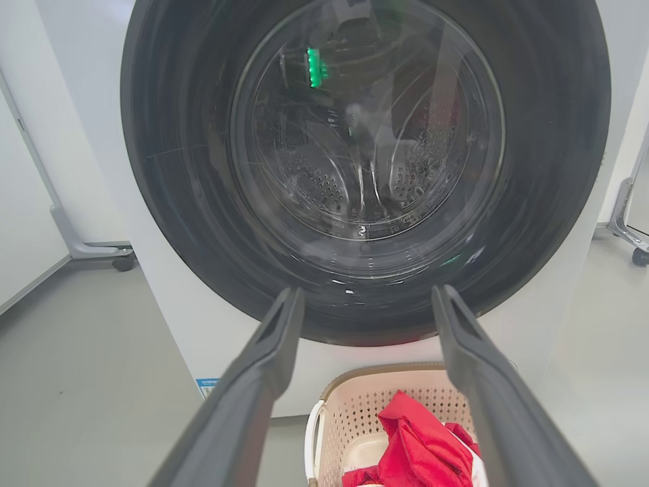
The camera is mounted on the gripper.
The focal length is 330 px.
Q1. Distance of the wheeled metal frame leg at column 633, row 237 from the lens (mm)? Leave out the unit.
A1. 909

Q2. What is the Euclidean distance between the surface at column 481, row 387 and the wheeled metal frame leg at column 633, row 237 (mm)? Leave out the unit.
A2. 1248

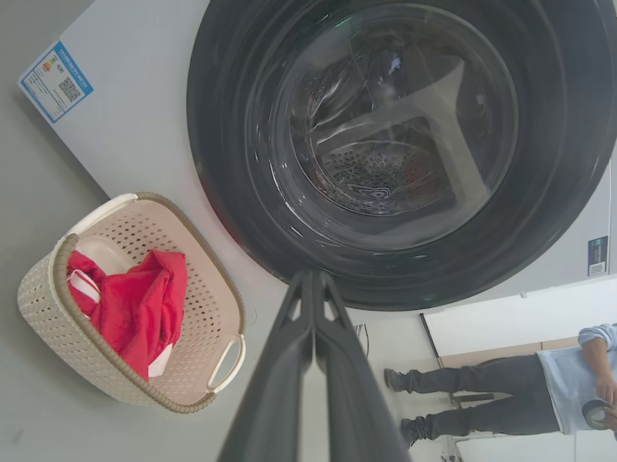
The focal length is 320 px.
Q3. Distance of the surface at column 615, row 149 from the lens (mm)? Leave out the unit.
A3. 292

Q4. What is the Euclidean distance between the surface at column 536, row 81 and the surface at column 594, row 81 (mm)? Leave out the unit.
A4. 43

